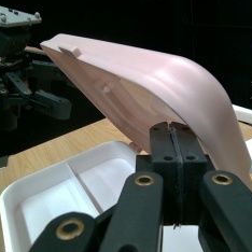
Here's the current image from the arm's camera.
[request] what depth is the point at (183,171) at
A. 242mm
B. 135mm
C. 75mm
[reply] C. 75mm
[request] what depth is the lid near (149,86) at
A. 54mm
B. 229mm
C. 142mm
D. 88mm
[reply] D. 88mm
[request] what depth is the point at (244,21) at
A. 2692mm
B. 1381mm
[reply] B. 1381mm
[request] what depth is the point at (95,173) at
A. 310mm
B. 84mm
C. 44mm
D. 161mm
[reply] A. 310mm
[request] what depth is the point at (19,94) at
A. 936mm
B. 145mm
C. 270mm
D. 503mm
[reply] C. 270mm
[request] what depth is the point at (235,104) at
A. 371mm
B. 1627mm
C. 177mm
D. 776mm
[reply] B. 1627mm
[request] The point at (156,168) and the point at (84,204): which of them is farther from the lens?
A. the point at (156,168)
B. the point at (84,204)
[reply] B. the point at (84,204)
